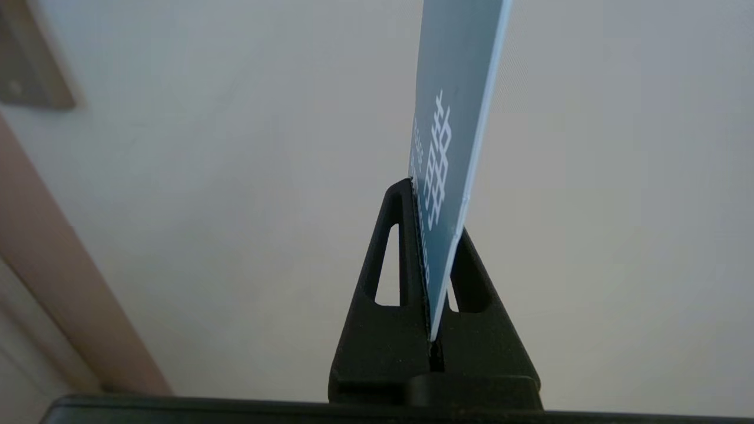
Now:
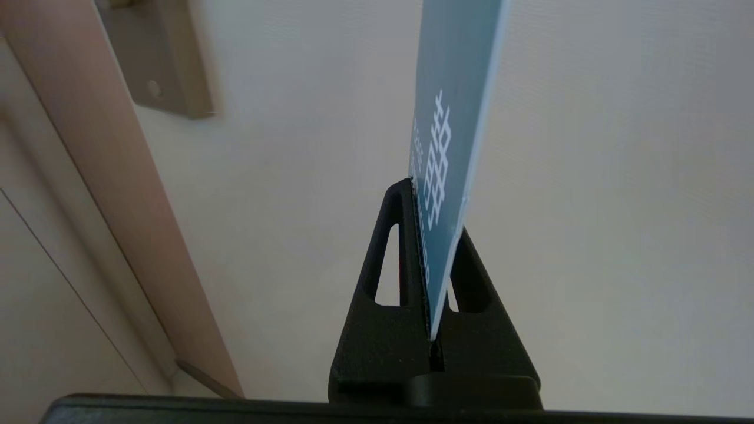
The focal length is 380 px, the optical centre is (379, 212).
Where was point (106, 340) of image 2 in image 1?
[18, 367]
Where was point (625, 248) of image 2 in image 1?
[352, 139]
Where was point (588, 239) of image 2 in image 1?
[333, 138]
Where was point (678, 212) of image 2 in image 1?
[364, 107]
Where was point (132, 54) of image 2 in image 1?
out of view
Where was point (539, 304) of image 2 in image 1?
[330, 196]
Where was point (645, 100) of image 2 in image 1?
[324, 43]
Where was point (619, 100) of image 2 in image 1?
[313, 45]
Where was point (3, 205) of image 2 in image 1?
out of view
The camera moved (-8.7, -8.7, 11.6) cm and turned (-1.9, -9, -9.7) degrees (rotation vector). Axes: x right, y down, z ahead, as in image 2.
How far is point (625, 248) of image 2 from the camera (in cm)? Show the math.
Match in image 1: (352, 139)
Lens distortion: small
With the camera's turn undone = (352, 139) rotated by (1.9, 9, 9.7) degrees = (425, 127)
Parallax in x = 425 − 625 = -200 px
Pixels from centre = 425 − 379 = 46 px
Depth = (focal length × move right − pixels from centre × move ahead) ÷ parallax = (380 × (-8.7) − 46 × 11.6) ÷ (-200) = (-3306 − 533.6) ÷ (-200) = -3839.6 ÷ (-200) = 19.2 cm
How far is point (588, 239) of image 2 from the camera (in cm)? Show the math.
Match in image 1: (333, 138)
Lens distortion: small
With the camera's turn undone = (333, 138) rotated by (1.9, 9, 9.7) degrees = (407, 124)
Parallax in x = 407 − 588 = -181 px
Pixels from centre = 407 − 379 = 28 px
Depth = (focal length × move right − pixels from centre × move ahead) ÷ parallax = (380 × (-8.7) − 28 × 11.6) ÷ (-181) = (-3306 − 324.8) ÷ (-181) = -3630.8 ÷ (-181) = 20.1 cm
